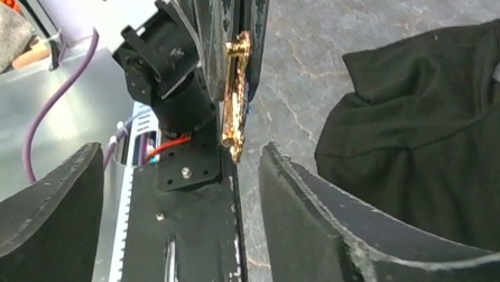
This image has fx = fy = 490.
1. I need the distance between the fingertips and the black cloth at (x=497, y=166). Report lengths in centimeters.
About 34.6 centimeters.
